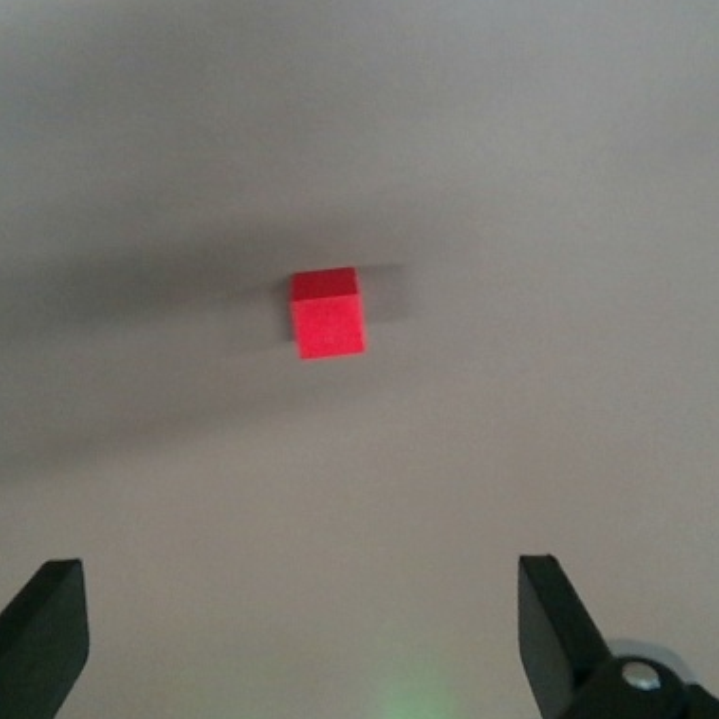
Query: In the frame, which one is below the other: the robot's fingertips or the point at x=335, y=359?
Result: The robot's fingertips
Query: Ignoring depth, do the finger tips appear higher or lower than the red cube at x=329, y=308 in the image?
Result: Lower
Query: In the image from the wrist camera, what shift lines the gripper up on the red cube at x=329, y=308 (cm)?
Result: 0.1 centimeters to the right, then 3.1 centimeters up
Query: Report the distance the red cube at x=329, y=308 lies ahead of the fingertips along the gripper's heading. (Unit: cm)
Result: Around 22.0 centimeters
